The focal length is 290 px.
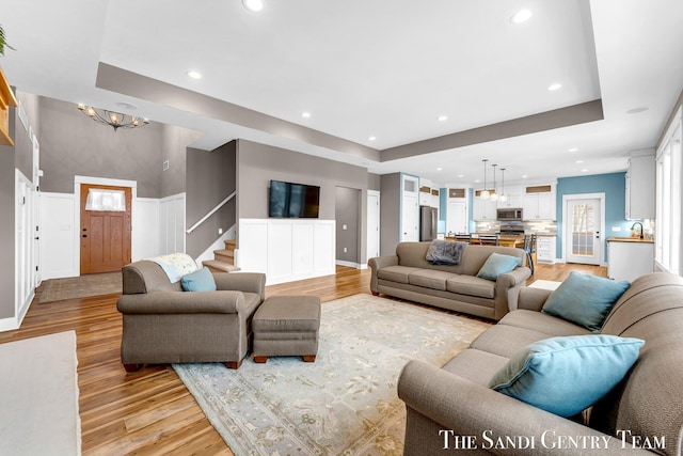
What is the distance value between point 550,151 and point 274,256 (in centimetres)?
552

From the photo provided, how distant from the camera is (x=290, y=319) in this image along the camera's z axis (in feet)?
7.79

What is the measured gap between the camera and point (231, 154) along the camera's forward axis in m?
6.03

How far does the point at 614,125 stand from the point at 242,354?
541 cm

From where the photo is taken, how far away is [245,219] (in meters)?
5.00

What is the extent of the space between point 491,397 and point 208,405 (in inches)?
67.7

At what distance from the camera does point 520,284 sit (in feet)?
11.7

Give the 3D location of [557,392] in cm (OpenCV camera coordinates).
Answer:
(68, 51, 92)

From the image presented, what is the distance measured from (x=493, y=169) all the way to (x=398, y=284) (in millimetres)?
4861

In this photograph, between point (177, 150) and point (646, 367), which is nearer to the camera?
point (646, 367)

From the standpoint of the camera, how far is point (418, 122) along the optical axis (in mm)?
4699

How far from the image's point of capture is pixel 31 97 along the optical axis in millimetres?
4766

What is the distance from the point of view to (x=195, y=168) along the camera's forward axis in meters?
5.81

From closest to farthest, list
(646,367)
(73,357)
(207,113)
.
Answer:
(646,367)
(73,357)
(207,113)

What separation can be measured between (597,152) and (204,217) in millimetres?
7714

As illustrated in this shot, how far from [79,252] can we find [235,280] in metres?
5.76

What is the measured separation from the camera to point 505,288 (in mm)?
3336

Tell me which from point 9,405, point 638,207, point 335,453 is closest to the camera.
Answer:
point 335,453

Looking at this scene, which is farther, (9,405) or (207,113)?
(207,113)

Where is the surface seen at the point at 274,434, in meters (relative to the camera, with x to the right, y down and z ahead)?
(-0.37, 1.14, 1.63)

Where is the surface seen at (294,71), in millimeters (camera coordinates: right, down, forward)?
(-511, -1687, 3152)

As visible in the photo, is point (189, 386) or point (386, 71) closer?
point (189, 386)

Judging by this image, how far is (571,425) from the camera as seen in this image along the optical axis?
846 millimetres
